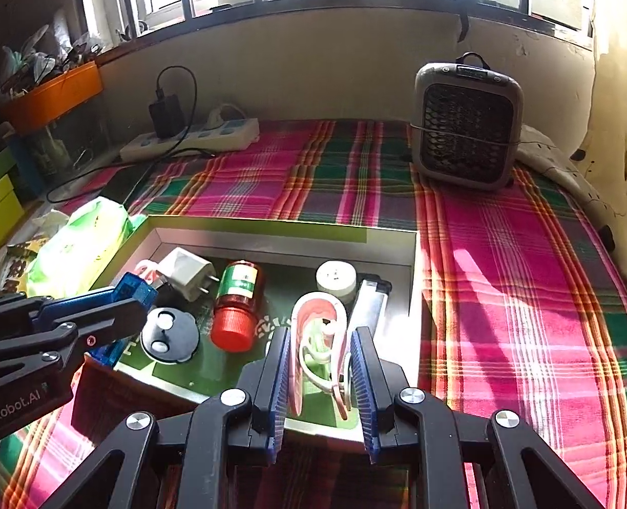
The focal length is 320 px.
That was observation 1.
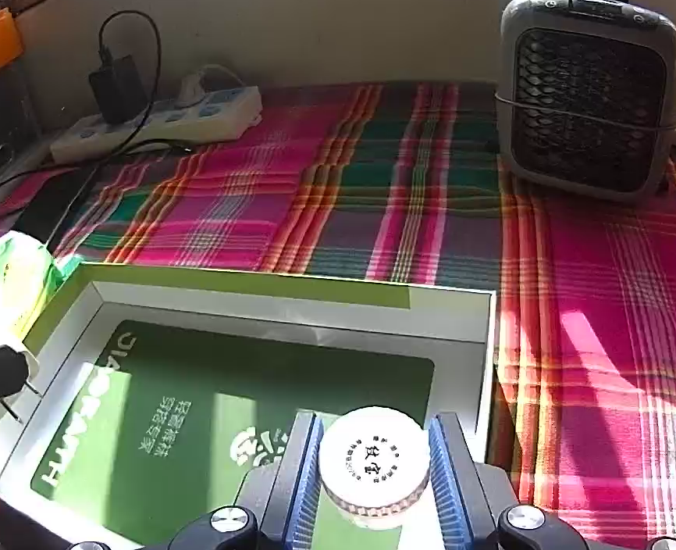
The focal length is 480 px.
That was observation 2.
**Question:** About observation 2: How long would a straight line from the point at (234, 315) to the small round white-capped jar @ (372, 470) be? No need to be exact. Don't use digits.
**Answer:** Seventeen centimetres.

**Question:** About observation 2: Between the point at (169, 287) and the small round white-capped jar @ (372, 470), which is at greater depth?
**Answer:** The point at (169, 287).

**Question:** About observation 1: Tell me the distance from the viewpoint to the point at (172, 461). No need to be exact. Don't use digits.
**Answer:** Six centimetres.

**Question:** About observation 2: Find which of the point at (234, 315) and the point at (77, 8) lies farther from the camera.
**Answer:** The point at (77, 8).

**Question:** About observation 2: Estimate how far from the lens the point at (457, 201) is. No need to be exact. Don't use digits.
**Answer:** Thirty-one centimetres.

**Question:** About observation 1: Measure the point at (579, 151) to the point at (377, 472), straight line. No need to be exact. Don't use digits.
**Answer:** Fifty-three centimetres.

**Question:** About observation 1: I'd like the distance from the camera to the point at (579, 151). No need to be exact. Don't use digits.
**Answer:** Thirty-five centimetres.

